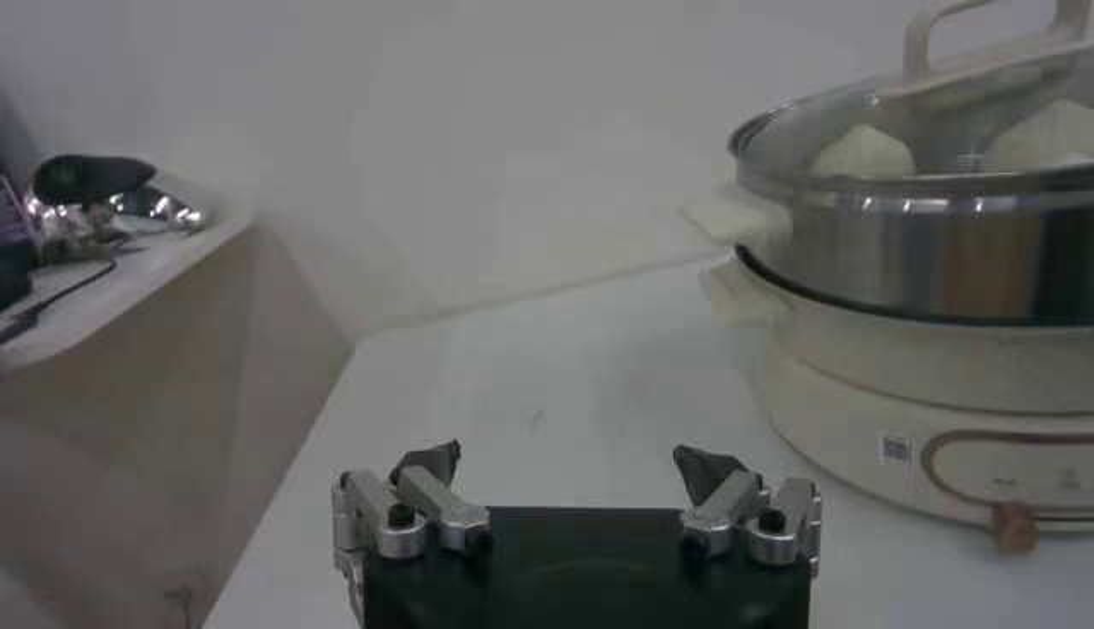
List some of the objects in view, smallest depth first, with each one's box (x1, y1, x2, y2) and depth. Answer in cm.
shiny silver black object: [730, 0, 1094, 326], 25.3 cm
white electric steamer pot: [685, 0, 1094, 532], 26.6 cm
shiny silver black object: [22, 156, 209, 265], 62.0 cm

